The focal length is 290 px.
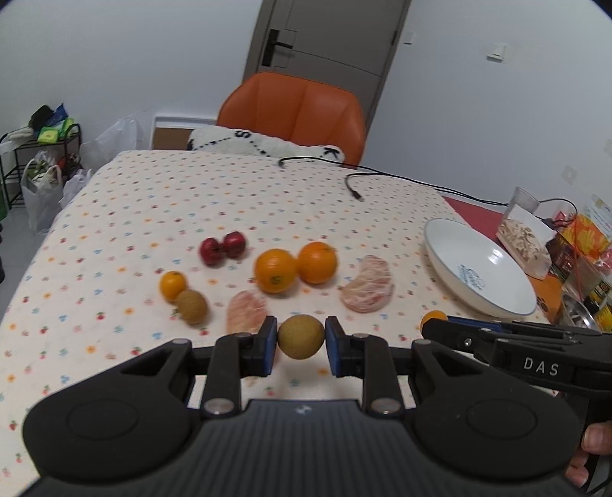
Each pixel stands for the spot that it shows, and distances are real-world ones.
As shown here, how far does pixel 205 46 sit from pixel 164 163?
1.310 meters

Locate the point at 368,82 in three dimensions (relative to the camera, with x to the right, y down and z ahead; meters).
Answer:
(0.414, -1.116, 1.553)

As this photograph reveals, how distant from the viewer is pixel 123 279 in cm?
21.8

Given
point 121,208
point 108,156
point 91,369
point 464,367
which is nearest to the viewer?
point 464,367

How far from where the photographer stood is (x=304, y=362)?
0.682ft

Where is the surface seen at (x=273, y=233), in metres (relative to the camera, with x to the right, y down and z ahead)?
(-0.035, -0.026, 0.332)

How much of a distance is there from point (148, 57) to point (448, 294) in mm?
1753

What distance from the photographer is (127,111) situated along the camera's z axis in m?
1.280

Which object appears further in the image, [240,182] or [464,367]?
[240,182]

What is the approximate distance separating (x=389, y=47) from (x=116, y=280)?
6.379 feet

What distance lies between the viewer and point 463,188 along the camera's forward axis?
1078 mm

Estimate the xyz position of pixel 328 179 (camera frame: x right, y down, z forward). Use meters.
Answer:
(0.046, -0.144, 0.517)

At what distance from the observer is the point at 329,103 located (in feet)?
2.729

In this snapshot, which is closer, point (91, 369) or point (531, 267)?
point (91, 369)

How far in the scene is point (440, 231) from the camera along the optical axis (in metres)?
0.398

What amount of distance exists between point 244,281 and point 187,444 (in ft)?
0.709

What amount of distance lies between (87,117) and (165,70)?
0.569 meters

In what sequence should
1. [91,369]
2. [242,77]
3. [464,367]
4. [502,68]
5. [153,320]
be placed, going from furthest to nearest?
[242,77]
[502,68]
[153,320]
[91,369]
[464,367]

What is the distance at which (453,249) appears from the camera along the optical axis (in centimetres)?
40.0

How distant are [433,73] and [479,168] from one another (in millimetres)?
625

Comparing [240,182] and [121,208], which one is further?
[240,182]

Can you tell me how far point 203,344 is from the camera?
0.645 ft

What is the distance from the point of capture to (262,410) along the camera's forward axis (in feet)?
0.190
